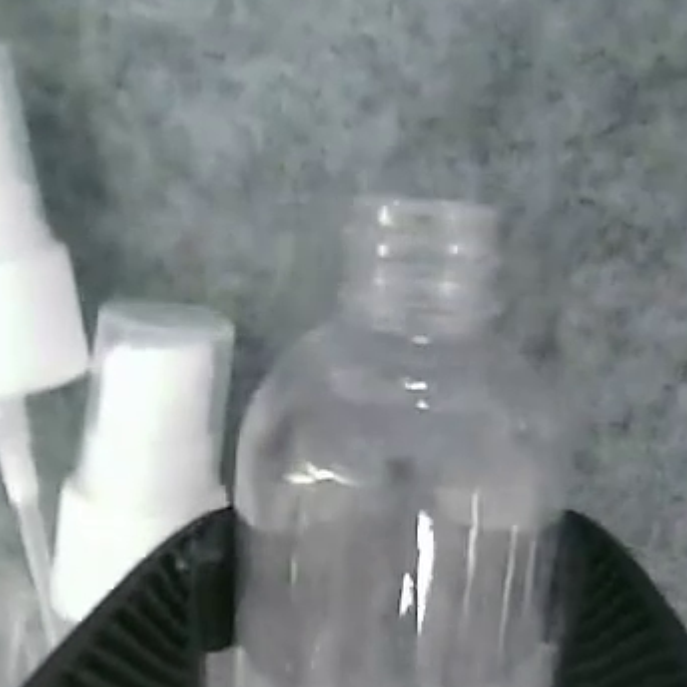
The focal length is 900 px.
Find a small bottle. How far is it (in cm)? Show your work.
Position in the image: (146, 476)
Opposite edges: (78, 458), (219, 474)
Size in pixels = √((219 − 78)² + (474 − 458)²) = 142 px
Real size ≈ 1.9 cm
Distance from the camera = focal length × real size / size in pixels = 900 × 1.9 / 142 = 12.0 cm
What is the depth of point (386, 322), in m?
0.122
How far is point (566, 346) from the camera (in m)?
0.133
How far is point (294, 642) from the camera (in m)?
0.129
